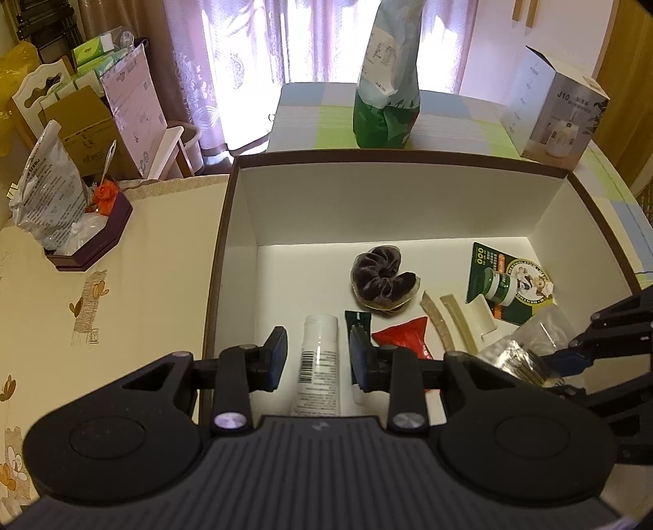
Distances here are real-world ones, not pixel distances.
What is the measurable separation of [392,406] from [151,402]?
6.0 centimetres

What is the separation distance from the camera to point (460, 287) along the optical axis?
28.9 cm

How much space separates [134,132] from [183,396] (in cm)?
102.1

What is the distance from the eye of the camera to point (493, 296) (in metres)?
0.26

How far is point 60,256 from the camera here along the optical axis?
0.59 meters

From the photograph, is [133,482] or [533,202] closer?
[133,482]

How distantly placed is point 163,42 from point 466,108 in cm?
136.7

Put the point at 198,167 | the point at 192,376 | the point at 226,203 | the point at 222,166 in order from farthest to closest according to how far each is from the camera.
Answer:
the point at 222,166 → the point at 198,167 → the point at 226,203 → the point at 192,376

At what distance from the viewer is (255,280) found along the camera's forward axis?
11.37 inches

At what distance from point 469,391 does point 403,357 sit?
31 millimetres

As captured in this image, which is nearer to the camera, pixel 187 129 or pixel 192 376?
pixel 192 376

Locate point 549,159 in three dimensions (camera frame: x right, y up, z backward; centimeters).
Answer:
(41.6, 18.3, -41.3)

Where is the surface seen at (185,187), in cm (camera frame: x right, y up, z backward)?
(-37.7, 20.4, -77.5)

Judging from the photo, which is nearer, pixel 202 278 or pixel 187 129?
pixel 202 278

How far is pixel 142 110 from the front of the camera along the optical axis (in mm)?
845

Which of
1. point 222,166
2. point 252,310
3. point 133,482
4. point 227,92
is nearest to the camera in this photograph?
point 133,482

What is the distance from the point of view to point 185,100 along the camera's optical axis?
131.0 cm

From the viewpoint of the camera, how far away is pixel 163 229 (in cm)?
69.5

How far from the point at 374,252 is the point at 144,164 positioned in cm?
93.8

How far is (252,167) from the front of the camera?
0.750 ft

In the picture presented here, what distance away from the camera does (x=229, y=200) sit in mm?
203

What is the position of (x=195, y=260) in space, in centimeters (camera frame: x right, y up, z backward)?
(-27.9, -0.1, -64.1)

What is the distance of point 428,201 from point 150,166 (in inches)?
38.97
